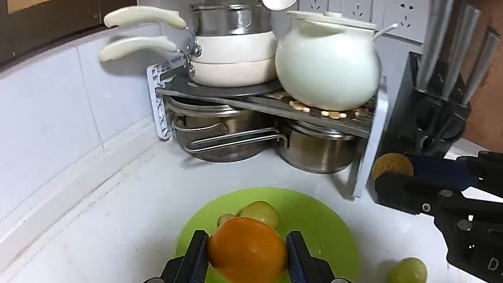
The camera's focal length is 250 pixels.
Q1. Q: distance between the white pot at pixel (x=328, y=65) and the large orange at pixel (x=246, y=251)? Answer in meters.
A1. around 0.254 m

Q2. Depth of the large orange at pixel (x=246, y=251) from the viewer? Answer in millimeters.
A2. around 99 mm

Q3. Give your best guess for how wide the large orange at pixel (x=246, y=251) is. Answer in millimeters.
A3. around 35 mm

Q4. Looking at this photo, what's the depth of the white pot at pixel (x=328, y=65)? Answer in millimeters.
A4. around 272 mm

